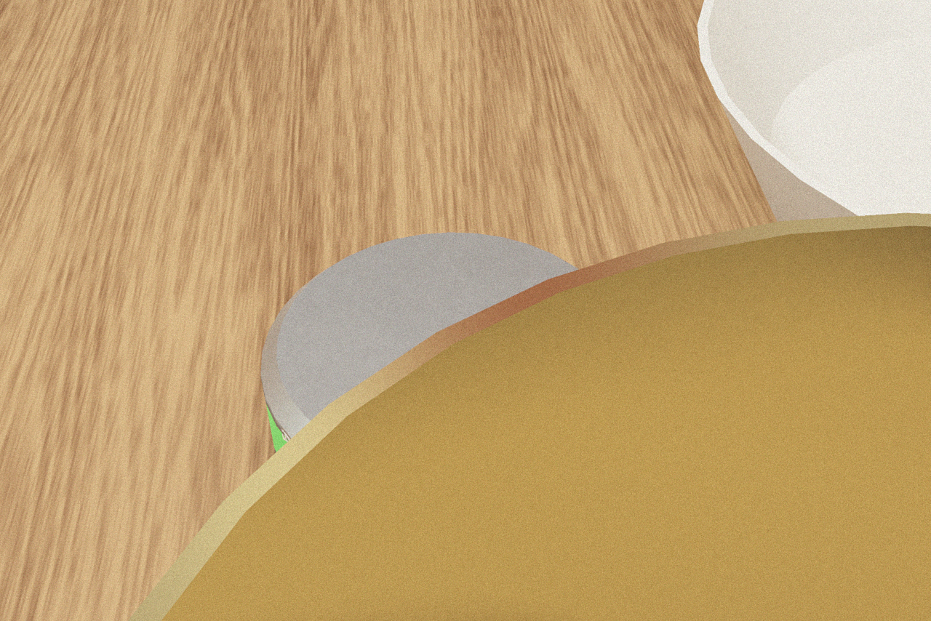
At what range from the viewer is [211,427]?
291 millimetres

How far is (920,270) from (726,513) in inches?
2.11

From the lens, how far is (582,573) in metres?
0.191

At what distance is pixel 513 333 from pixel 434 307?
4.82 inches

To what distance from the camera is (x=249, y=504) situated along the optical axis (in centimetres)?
12.5

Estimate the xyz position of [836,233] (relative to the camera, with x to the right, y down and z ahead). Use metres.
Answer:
(0.051, -0.011, 0.159)

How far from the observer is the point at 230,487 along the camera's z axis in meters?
0.277

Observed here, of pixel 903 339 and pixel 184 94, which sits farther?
pixel 184 94

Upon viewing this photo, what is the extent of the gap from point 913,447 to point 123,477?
18.1cm

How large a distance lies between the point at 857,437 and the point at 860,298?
29 mm

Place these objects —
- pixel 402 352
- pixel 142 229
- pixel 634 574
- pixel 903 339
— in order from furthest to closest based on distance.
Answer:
pixel 142 229
pixel 402 352
pixel 634 574
pixel 903 339

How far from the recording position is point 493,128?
393mm

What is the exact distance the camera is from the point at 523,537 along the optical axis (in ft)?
0.577

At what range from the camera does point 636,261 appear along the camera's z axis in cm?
15.4

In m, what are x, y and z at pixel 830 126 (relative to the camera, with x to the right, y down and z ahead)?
(0.120, -0.060, 0.382)

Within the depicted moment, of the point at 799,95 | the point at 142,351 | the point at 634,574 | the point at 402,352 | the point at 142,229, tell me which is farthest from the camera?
the point at 799,95

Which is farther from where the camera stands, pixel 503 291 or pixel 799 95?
pixel 799 95

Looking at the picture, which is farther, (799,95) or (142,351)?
(799,95)

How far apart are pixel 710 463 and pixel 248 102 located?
270mm

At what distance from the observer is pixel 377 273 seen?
0.281m

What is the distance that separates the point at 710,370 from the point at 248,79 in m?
0.290

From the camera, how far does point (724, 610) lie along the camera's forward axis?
0.695 feet

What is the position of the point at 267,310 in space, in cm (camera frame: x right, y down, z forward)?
(-5.5, 0.0, 32.5)
